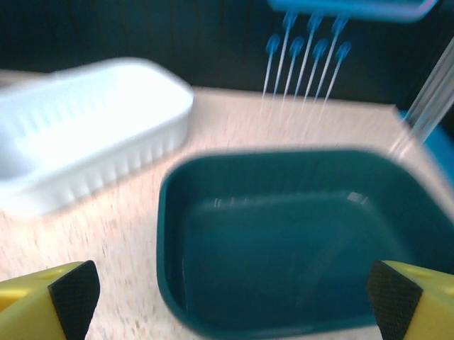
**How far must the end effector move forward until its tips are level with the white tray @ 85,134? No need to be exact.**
0.28 m ahead.

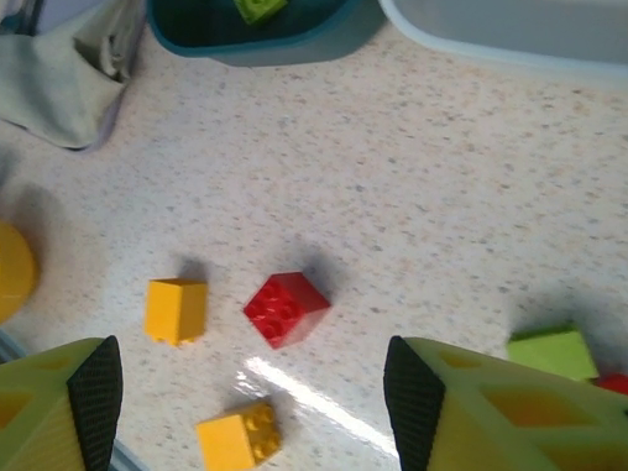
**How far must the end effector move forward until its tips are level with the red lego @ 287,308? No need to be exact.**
0.15 m ahead.

